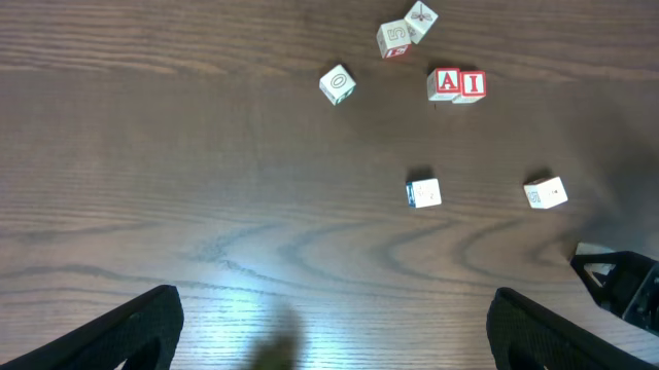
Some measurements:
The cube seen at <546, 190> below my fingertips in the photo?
No.
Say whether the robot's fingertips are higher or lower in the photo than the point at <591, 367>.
Higher.
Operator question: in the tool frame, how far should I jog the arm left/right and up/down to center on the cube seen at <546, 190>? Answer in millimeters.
Right by 254 mm / down by 106 mm.
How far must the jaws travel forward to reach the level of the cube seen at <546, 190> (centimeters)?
28.0 cm.
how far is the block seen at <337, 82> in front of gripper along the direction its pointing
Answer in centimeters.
32.3 cm.
